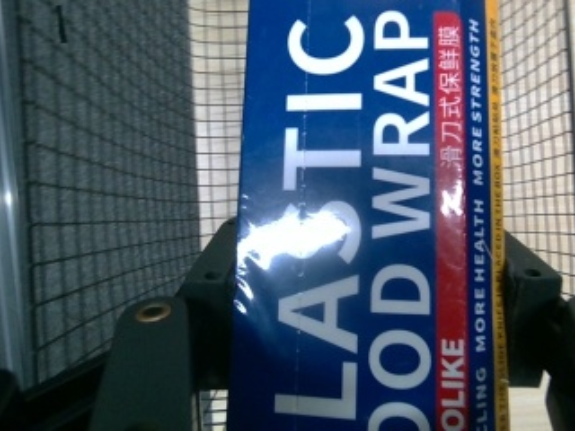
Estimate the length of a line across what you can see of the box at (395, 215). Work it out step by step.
Physical size ≈ 4.9 cm
Endpoints: (239, 215), (500, 215)
Apparent size = 500 - 239 = 261 px
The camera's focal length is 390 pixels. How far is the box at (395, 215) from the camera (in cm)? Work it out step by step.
Depth = focal length · physical size / apparent size = 390 · 4.9 / 261 = 7.3 cm
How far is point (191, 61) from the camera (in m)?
0.350
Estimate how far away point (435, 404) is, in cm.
6.8
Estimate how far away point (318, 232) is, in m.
0.074
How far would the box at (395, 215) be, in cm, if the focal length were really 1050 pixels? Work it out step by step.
Depth = focal length · physical size / apparent size = 1050 · 4.9 / 261 = 19.7 cm
